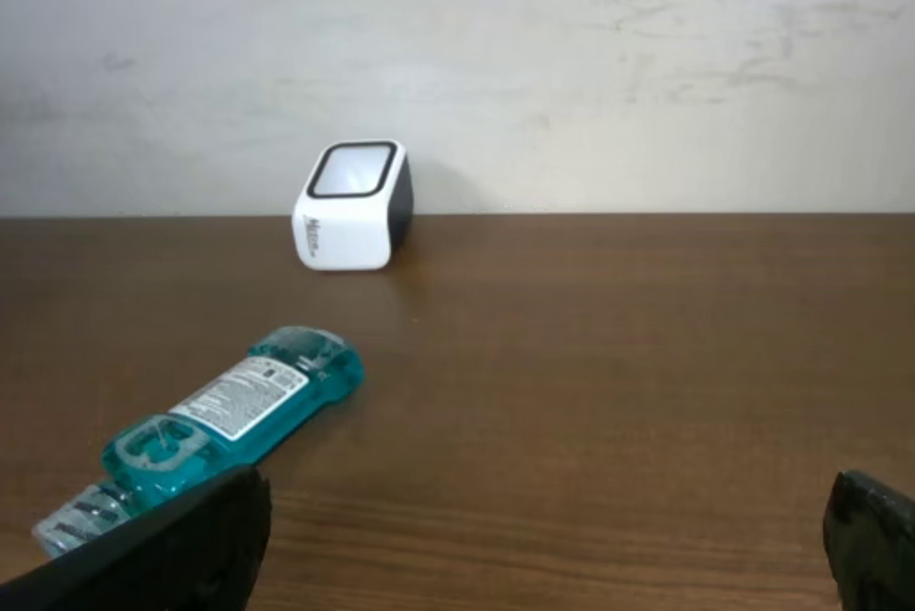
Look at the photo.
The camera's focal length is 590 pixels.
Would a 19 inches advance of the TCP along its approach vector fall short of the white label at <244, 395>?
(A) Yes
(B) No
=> B
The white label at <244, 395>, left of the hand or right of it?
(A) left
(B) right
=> A
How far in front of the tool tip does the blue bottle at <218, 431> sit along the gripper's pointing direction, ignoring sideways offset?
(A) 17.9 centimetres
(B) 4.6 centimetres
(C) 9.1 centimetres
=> A
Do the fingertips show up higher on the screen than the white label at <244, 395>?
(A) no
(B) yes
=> A
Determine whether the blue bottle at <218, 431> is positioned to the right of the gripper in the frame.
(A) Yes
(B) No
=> B
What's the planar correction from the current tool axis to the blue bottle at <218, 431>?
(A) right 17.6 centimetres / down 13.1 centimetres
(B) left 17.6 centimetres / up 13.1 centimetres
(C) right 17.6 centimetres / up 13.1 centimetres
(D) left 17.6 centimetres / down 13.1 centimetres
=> D
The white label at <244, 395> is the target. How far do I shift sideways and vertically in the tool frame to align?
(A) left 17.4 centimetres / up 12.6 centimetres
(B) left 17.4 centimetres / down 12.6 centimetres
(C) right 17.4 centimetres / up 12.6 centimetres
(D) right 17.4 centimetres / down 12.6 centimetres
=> B
